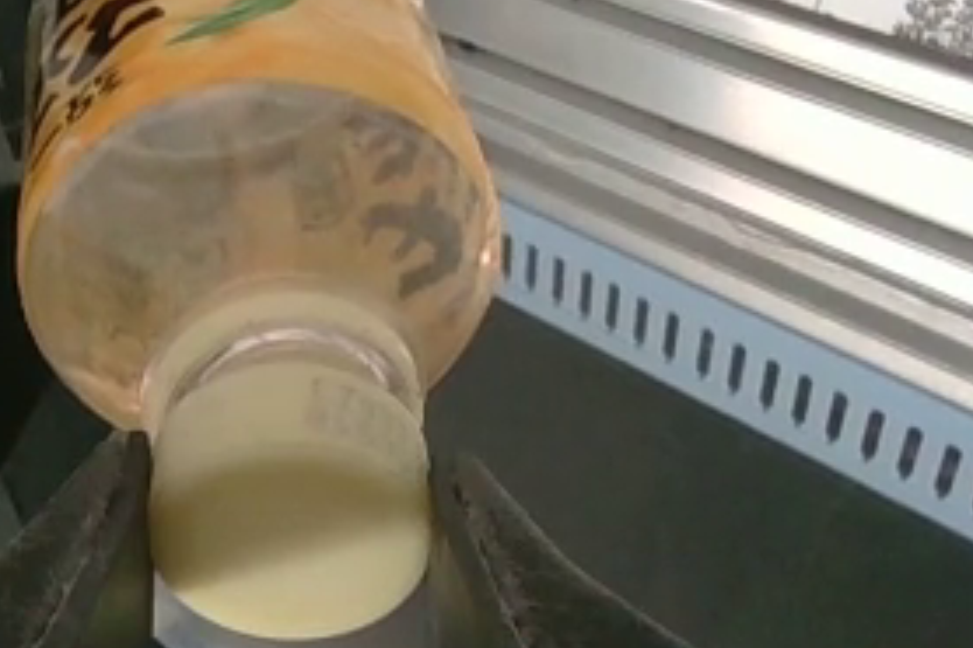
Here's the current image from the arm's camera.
**How wide is the cap from the gripper's point of view in m? Digits only.**
0.025

**Checking: how far is the cap from my camera right now in m? Digits only.**
0.133

